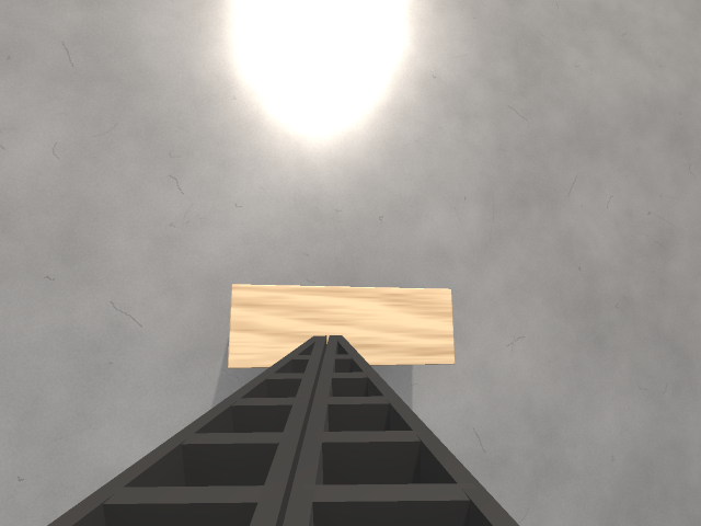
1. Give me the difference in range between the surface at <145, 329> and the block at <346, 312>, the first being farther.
around 28 millimeters
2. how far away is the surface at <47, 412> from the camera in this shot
around 175 millimeters
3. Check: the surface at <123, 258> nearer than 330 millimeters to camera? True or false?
true
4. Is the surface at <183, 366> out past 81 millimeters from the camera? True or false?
true
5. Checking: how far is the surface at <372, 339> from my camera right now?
around 161 millimeters
